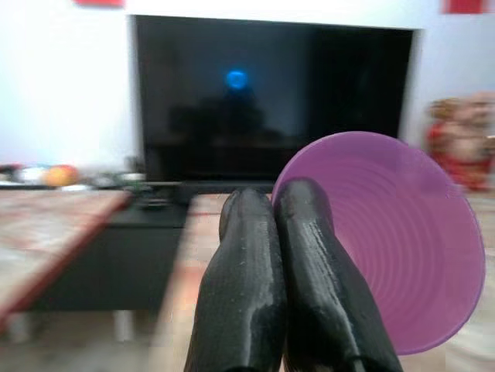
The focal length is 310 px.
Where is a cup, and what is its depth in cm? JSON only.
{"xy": [394, 248], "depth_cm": 13.7}
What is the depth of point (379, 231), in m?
0.143
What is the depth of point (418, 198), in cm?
12.9
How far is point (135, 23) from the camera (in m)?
1.031
